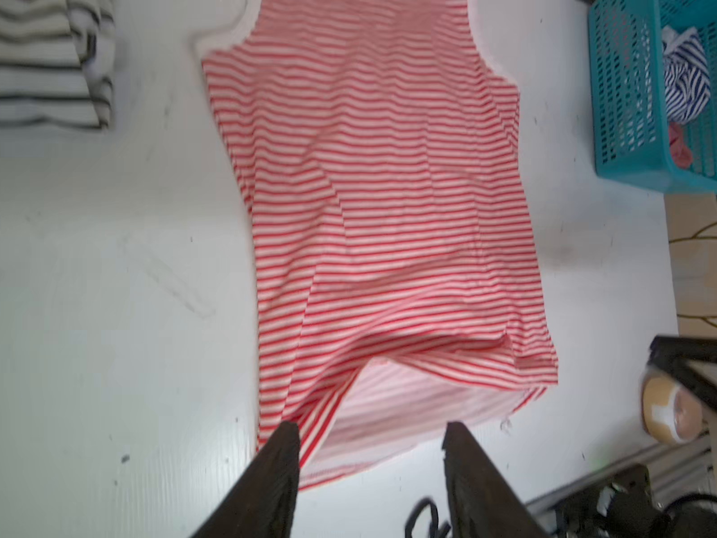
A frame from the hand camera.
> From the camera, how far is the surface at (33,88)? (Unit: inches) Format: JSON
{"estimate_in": 8.5}
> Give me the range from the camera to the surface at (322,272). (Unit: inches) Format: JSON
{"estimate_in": 12.3}
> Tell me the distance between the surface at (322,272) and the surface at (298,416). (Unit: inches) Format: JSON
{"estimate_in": 5.2}
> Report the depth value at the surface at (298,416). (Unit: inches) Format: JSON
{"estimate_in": 11.5}
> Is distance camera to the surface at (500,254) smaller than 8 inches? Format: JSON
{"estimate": false}
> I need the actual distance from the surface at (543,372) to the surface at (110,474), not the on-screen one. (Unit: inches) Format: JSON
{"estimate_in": 18.2}
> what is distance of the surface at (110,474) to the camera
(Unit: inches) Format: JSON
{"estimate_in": 9.8}
